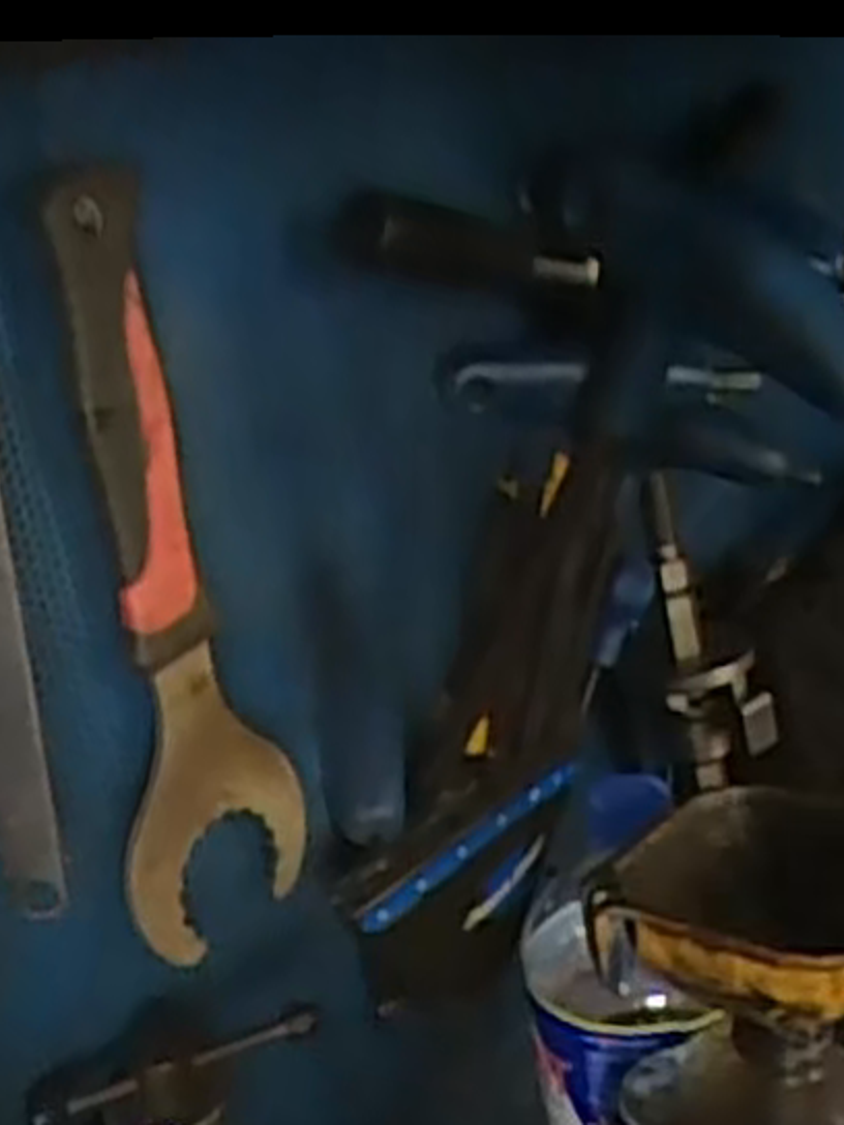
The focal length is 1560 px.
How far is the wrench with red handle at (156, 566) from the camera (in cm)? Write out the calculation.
Edges: (106, 164), (206, 957)
Physical span ≈ 25.4 cm
Apparent span = sqrt((206 - 106)^2 + (957 - 164)^2) = 799 px
Depth = focal length * physical span / apparent span = 1560 * 25.4 / 799 = 49.6 cm
